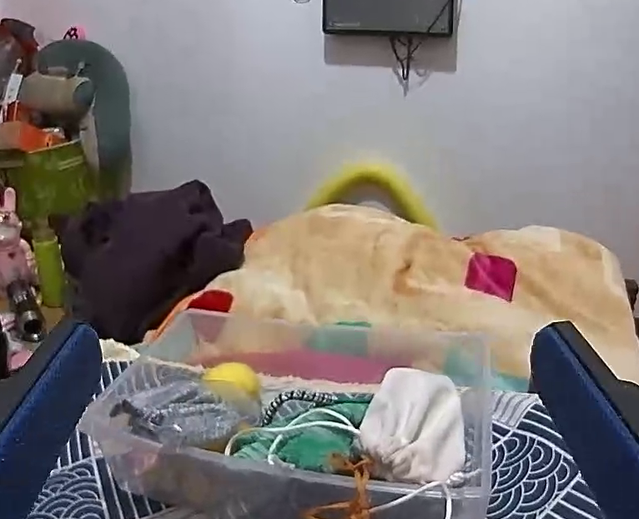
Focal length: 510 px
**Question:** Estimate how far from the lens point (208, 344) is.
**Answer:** Roughly 449 millimeters

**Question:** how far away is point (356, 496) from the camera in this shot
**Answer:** Roughly 252 millimeters

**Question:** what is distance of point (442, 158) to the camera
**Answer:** Roughly 1583 millimeters

